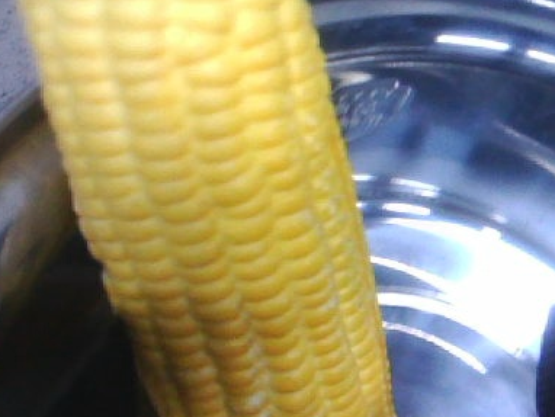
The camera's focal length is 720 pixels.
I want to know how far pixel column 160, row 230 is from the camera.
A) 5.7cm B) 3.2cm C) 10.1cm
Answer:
C) 10.1cm
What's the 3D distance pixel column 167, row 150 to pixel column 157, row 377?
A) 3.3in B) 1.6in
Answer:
B) 1.6in
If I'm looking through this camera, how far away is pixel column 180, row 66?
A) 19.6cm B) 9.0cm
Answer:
B) 9.0cm
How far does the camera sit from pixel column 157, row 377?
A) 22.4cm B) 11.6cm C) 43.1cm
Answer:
B) 11.6cm
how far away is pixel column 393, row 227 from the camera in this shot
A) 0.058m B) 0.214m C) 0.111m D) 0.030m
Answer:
B) 0.214m
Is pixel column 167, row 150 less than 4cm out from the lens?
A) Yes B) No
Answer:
B) No
